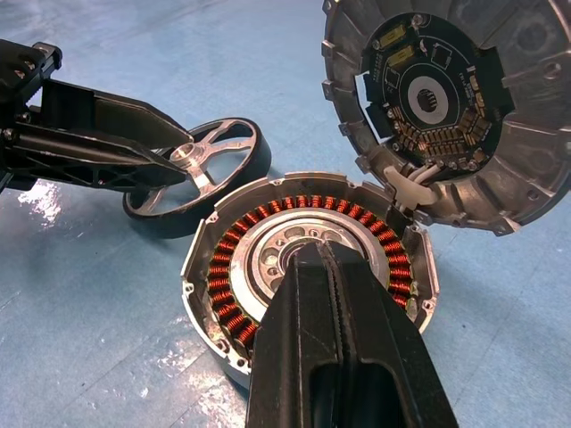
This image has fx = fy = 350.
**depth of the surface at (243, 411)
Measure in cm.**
13.2 centimetres

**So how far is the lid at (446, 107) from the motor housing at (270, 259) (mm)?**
84 millimetres

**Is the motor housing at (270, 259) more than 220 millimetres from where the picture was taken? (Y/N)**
N

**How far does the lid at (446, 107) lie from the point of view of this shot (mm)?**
110 millimetres

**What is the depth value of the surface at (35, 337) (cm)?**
16.1 centimetres

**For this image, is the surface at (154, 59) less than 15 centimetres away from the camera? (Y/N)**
N

